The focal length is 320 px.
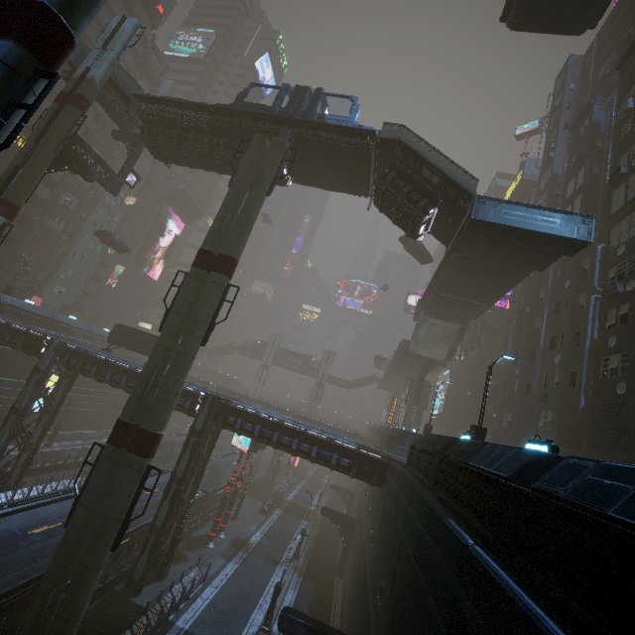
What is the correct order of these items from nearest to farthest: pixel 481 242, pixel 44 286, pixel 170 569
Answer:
pixel 481 242, pixel 170 569, pixel 44 286

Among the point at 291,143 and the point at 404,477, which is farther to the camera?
the point at 291,143

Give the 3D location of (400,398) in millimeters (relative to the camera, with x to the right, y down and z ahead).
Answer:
(17075, 16666, 65438)

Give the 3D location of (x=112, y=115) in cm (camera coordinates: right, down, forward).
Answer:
(-1797, -1771, 2784)

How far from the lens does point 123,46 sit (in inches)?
933

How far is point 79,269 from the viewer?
170ft

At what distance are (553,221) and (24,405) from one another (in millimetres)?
36441

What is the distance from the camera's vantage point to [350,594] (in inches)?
823

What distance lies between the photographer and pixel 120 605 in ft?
58.0

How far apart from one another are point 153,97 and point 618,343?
3353 cm

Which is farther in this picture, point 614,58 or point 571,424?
point 614,58

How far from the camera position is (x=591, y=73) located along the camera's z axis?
3369cm

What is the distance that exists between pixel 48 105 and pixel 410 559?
57.4 metres

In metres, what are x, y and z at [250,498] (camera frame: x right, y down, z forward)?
(-8.74, 23.63, 41.44)

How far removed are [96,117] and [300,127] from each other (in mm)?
43470

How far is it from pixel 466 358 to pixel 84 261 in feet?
210

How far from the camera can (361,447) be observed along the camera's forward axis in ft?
63.0

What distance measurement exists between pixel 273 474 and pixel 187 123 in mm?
45130

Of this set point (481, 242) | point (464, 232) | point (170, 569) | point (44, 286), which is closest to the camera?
point (464, 232)

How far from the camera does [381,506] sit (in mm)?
18531

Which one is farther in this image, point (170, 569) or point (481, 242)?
point (170, 569)

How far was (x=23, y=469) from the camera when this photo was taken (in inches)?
964

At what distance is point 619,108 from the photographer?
2353 cm
